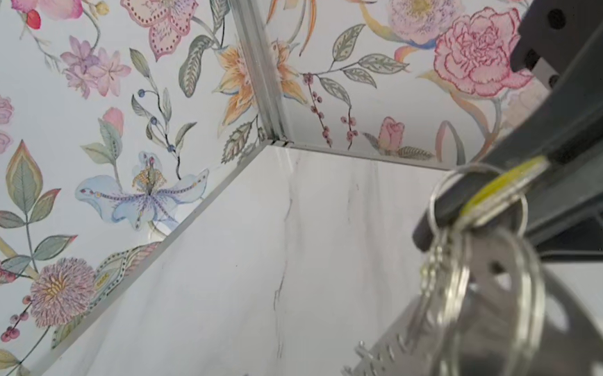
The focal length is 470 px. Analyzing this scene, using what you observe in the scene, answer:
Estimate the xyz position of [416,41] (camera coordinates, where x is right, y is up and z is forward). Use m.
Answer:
(0.183, 0.220, 0.717)

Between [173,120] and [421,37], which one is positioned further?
[173,120]

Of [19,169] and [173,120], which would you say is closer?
[19,169]

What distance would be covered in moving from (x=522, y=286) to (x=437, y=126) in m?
0.731

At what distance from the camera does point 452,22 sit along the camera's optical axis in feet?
2.196

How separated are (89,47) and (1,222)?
0.237 metres

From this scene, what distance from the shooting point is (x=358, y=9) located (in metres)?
0.738

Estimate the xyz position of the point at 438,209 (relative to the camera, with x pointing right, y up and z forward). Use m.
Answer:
(0.028, -0.004, 0.096)

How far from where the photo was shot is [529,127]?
0.096 meters

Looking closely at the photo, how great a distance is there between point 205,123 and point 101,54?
0.228 meters

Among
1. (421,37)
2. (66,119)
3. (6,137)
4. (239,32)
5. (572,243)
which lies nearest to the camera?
(572,243)

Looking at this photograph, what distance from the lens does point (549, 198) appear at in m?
0.092

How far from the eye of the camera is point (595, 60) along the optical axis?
0.098 meters

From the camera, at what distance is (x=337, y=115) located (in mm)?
886

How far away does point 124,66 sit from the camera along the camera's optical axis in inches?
27.28

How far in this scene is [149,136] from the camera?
2.469 ft

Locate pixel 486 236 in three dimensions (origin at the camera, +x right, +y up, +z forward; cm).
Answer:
(3.7, -0.8, 9.2)

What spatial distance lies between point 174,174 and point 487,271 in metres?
0.762

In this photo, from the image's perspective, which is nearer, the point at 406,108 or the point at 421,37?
the point at 421,37

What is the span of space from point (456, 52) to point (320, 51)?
0.245 meters

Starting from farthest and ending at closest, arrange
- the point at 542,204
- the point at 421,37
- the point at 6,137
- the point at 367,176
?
the point at 367,176 > the point at 421,37 > the point at 6,137 > the point at 542,204

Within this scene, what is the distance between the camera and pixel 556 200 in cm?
9.2

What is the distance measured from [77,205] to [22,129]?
124mm
